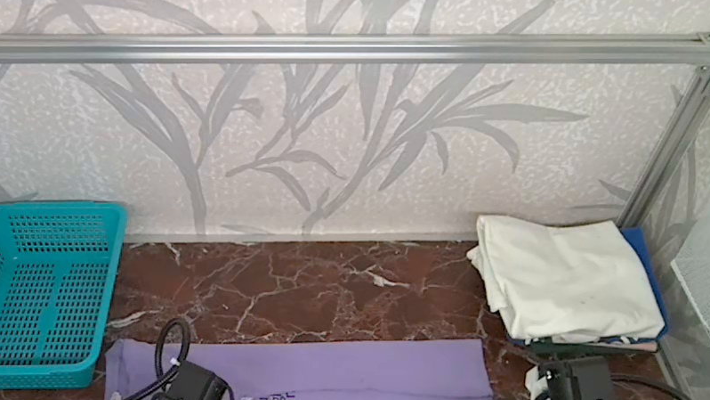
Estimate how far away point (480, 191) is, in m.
1.219
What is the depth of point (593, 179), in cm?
119.9
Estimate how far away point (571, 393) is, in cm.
70.2
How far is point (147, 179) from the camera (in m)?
1.185
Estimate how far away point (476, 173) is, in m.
1.185
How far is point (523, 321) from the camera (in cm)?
100.9
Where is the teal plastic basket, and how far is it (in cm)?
(28, 302), 114.3 cm
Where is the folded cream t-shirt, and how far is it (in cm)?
(582, 281), 106.1 cm
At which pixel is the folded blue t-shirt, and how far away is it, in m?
(636, 234), 1.212 m
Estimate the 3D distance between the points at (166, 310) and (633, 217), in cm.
87.5
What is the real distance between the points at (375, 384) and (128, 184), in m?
0.568
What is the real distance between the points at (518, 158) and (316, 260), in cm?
40.1
